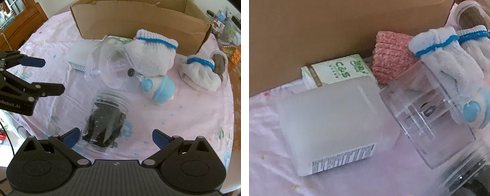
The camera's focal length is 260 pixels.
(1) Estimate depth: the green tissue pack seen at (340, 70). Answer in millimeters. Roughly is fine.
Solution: 252 mm
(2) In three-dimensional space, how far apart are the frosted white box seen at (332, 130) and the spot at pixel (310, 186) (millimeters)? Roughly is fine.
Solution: 50 mm
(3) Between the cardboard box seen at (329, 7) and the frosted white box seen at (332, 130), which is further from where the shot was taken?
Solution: the cardboard box
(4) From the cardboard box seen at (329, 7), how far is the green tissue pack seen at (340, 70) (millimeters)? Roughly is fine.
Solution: 63 mm
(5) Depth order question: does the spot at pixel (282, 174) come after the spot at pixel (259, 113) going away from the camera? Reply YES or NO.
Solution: NO
